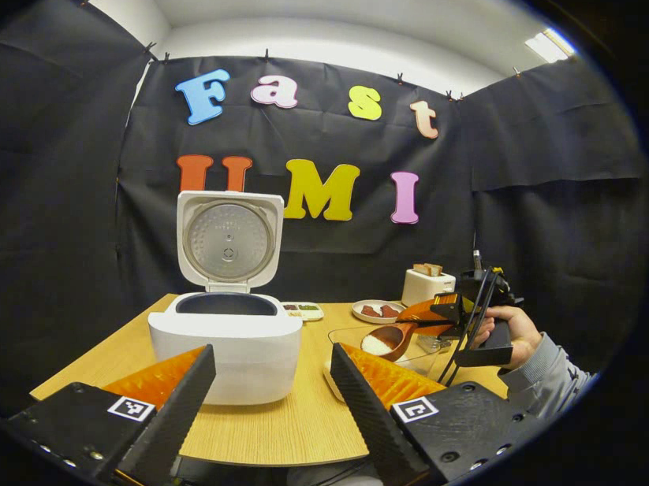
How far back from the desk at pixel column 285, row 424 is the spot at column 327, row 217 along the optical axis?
77.2 centimetres
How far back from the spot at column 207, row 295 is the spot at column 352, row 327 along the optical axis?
22.9 centimetres
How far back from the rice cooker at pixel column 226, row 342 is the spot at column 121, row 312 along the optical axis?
48.8 centimetres
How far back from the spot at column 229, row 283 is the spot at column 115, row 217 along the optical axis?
21.1 centimetres
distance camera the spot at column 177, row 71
75.9 centimetres
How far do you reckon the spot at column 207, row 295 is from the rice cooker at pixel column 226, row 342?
24.0 centimetres
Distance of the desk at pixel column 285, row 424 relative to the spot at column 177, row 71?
146.1 centimetres
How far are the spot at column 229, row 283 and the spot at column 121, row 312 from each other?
71.1 centimetres
